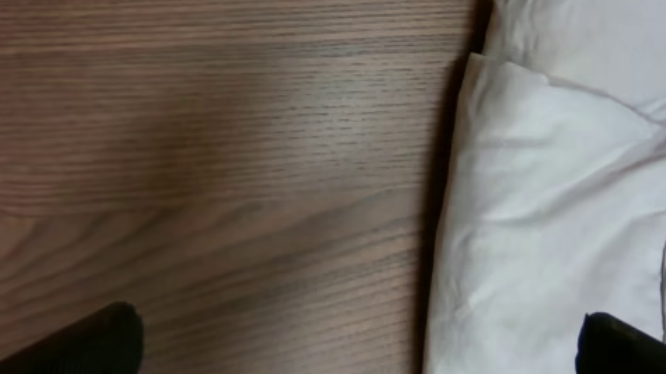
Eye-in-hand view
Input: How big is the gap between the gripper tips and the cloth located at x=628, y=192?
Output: 229 millimetres
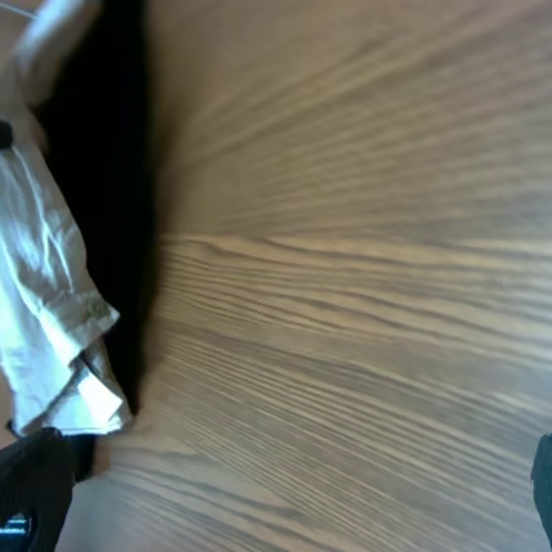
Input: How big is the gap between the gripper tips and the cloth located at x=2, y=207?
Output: 353 millimetres
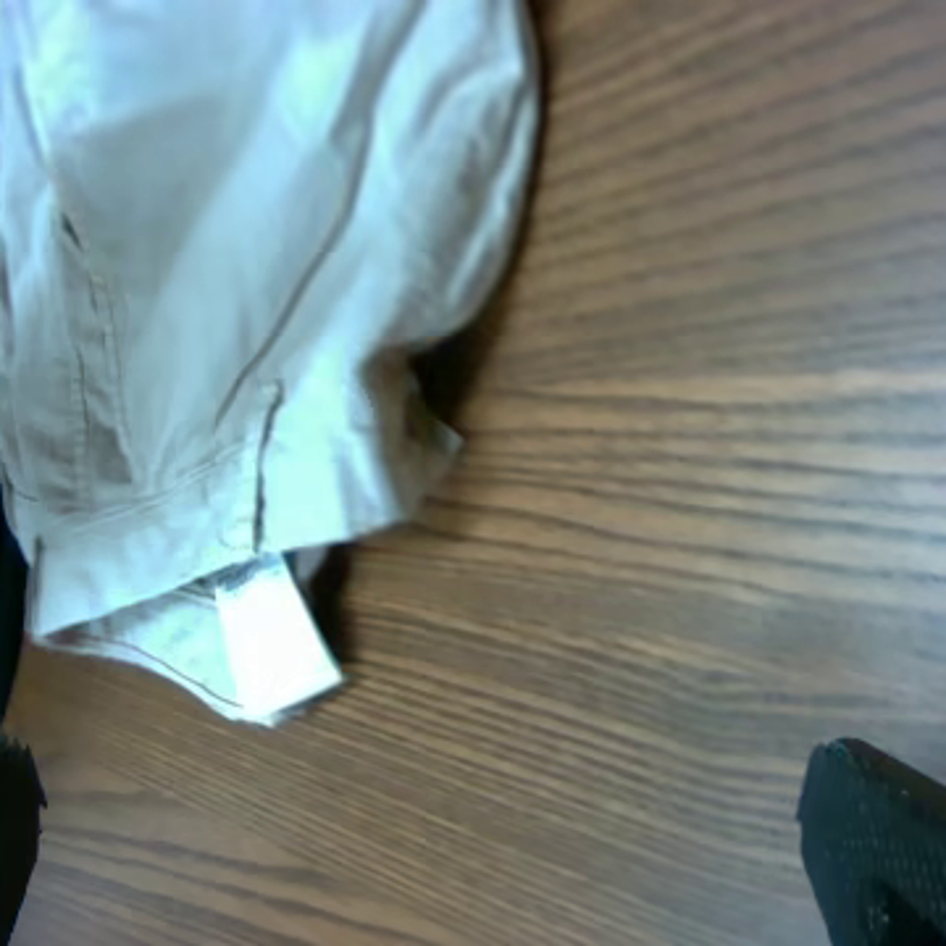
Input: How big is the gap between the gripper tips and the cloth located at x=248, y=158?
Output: 230 millimetres
